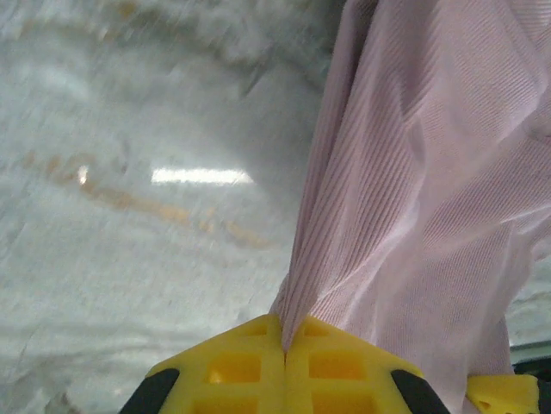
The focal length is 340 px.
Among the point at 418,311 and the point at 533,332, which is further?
the point at 533,332

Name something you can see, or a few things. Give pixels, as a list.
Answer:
- ribbed pink cloth [413, 172]

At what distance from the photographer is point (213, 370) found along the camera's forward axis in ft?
0.224

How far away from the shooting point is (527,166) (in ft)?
0.613

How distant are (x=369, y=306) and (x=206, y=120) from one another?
11.7 cm

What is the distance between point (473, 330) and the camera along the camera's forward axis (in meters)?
0.207

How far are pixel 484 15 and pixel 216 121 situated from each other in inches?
4.85

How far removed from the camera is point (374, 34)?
0.111 meters

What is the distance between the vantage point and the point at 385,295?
182mm

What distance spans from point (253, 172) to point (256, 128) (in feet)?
0.075

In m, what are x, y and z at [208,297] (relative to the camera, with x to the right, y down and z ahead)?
(-0.044, 0.056, 0.211)

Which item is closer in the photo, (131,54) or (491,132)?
(131,54)

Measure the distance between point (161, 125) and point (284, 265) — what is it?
0.110 m

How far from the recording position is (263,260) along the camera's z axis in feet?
0.666

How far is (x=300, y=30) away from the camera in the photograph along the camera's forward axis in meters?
0.134

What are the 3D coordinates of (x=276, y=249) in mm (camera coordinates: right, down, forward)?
(-2, 25, 200)

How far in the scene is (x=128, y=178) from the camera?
15.3 centimetres
